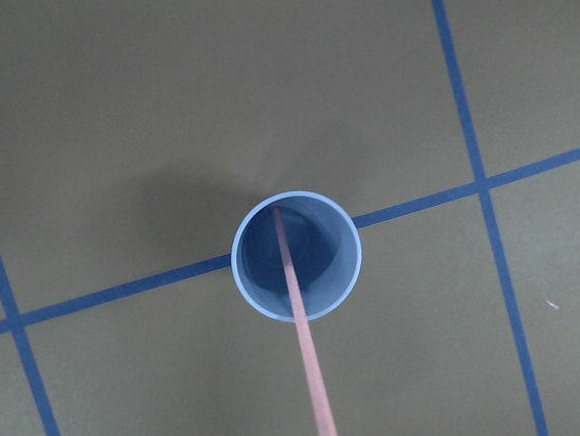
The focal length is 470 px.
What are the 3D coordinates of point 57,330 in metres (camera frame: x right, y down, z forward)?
(-0.183, 0.088, 0.371)

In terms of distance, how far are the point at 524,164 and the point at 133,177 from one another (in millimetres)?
330

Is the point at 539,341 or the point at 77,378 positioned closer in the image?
the point at 77,378

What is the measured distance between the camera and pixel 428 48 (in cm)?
39.7

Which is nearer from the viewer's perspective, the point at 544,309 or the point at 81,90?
the point at 81,90

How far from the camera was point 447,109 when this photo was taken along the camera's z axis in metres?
0.40

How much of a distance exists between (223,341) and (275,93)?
0.678 ft

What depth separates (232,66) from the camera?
0.38 metres

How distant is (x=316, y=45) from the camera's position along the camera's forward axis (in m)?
0.39

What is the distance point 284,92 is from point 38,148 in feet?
0.65

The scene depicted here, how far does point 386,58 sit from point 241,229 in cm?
21.4

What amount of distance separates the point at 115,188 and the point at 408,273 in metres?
0.25

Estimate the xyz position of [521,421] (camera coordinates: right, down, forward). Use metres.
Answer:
(0.206, 0.181, 0.424)

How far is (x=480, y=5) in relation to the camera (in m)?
0.40

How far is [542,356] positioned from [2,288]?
18.00 inches

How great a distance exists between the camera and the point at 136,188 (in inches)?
14.71

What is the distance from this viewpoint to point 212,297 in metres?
0.39

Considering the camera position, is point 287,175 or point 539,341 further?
point 539,341

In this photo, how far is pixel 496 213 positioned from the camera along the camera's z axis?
0.41 meters

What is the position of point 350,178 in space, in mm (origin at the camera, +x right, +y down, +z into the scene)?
(50, -33, 395)

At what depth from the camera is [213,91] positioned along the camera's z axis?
0.38m
